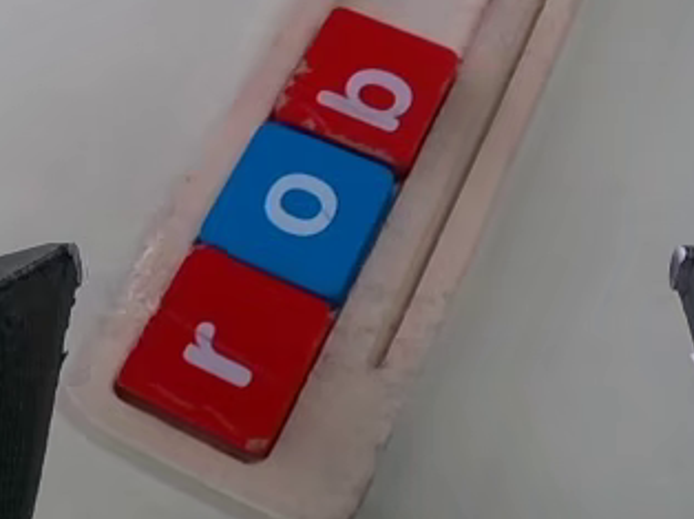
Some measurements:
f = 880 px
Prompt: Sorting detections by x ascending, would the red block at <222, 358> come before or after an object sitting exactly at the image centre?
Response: before

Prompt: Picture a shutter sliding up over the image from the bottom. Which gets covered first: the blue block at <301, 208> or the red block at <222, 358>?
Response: the red block

